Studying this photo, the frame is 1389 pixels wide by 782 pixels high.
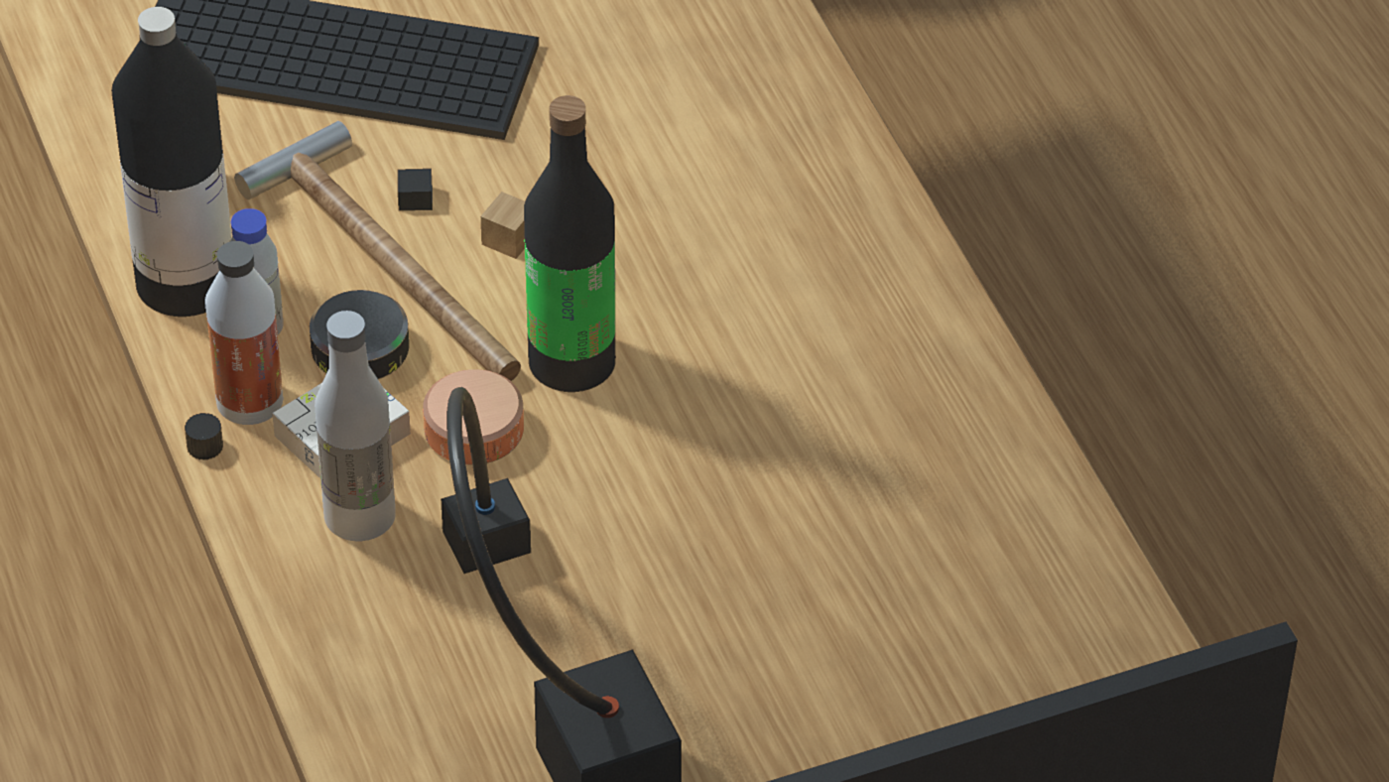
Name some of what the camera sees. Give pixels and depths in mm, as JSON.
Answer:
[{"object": "hammer", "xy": [373, 238], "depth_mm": 3803}, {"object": "bottle", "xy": [569, 261], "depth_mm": 3596}]

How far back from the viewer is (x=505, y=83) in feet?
12.95

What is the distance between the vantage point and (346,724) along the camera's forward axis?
3.47 m

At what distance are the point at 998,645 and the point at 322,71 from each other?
88.4 centimetres

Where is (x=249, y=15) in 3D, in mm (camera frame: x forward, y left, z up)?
(4008, 412, 348)

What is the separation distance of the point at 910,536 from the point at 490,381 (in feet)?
1.25

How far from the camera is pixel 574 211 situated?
3.57 m

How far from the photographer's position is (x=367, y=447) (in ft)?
11.54

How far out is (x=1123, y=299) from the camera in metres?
4.82

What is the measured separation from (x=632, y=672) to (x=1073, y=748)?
34.9 centimetres

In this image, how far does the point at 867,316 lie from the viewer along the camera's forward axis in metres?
3.78

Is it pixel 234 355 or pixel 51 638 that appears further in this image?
pixel 51 638

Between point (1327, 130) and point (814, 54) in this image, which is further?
point (1327, 130)

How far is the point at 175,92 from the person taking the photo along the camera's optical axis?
3593 mm

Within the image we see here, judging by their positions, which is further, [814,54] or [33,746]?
[33,746]

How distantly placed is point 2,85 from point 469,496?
1994mm

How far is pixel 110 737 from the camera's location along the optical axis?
439.5 cm

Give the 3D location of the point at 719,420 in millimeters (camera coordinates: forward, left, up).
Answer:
(3694, -22, -25)
